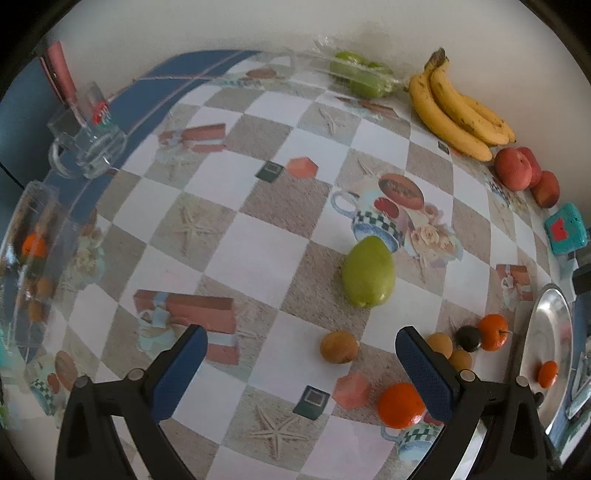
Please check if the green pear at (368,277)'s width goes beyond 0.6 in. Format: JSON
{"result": true}

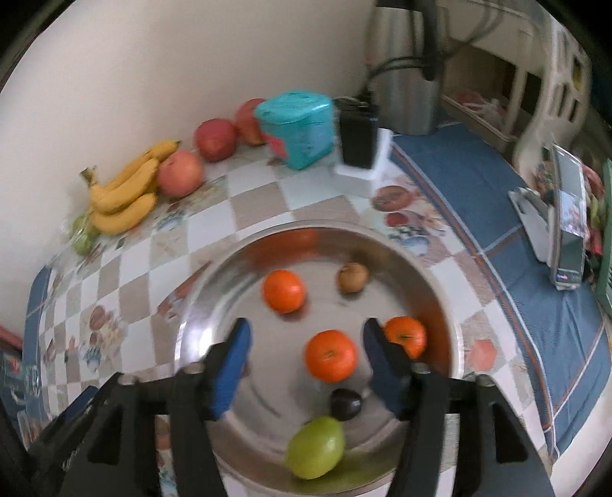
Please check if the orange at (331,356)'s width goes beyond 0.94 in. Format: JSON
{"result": true}

